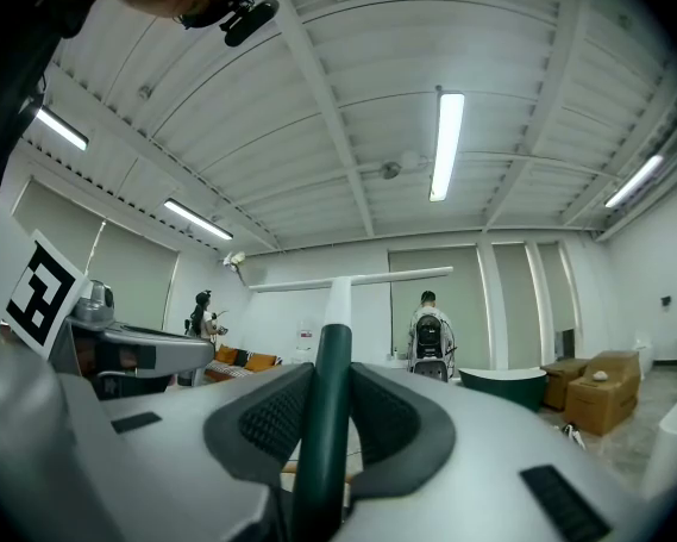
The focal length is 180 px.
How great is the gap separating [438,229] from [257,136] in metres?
2.638

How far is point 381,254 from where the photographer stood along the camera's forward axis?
2966mm

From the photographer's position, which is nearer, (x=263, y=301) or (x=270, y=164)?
(x=270, y=164)

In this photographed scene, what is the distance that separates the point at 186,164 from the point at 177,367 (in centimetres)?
256.7

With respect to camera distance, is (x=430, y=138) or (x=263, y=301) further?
(x=263, y=301)

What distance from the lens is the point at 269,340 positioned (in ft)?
9.937

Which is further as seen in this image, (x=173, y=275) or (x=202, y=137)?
(x=173, y=275)

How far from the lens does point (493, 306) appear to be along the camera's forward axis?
212.2 cm

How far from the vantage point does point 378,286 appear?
2.814 metres

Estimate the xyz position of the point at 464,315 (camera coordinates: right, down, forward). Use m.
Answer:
(1.884, 0.643, 2.323)

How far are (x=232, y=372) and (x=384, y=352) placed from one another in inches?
94.10

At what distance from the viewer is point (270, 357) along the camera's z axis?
277.9 centimetres

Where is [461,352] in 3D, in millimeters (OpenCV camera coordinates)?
(1780, 1157, 2171)

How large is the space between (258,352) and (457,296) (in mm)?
3549

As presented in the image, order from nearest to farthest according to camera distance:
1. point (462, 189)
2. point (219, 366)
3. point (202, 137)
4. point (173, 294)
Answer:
1. point (202, 137)
2. point (462, 189)
3. point (219, 366)
4. point (173, 294)

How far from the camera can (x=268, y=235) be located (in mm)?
3187

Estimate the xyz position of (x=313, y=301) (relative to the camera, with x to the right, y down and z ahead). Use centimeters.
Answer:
(-42.8, 53.0, 302.8)

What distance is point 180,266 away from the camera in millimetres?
3155

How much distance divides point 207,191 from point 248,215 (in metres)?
0.738

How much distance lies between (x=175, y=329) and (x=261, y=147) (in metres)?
3.754

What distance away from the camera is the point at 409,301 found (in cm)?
262.6

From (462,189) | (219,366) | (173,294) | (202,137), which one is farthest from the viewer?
(173,294)

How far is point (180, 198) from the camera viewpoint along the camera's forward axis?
6.803 ft
